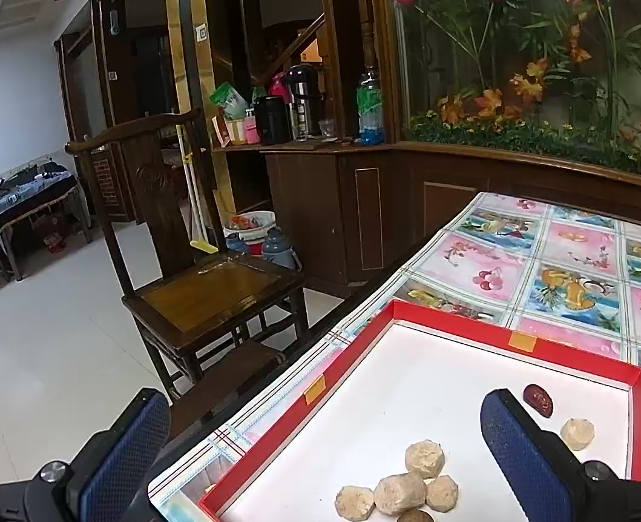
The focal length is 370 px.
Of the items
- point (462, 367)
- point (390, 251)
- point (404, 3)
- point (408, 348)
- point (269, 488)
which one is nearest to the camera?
point (269, 488)

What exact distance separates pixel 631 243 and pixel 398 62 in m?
1.202

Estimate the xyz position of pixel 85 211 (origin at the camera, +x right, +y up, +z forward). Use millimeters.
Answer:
(-2328, 522, 3157)

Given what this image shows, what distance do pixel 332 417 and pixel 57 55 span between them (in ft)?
17.258

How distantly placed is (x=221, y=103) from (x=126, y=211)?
2.195 m

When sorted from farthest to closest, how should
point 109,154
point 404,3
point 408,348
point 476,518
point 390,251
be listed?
point 109,154, point 390,251, point 404,3, point 408,348, point 476,518

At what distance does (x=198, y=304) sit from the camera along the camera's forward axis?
959mm

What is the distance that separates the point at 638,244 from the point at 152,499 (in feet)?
2.357

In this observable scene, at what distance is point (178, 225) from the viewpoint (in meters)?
1.095

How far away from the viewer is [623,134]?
95.6 centimetres

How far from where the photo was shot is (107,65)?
271.5 centimetres

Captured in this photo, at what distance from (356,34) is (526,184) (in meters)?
0.996

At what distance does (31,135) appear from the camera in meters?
3.309

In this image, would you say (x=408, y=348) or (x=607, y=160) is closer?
(x=408, y=348)

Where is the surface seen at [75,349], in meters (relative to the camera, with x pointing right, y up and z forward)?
(-1.269, -0.437, 1.595)

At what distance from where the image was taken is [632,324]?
0.316 m

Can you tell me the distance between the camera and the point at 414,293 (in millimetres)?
415

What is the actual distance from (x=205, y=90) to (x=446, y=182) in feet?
4.590

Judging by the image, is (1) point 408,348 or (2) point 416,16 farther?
(2) point 416,16

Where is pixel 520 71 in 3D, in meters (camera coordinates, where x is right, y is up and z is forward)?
(0.719, 0.699, 1.095)

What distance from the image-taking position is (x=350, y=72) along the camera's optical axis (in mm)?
1501

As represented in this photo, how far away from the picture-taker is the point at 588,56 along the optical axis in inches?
35.63

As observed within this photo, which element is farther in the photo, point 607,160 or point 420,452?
point 607,160
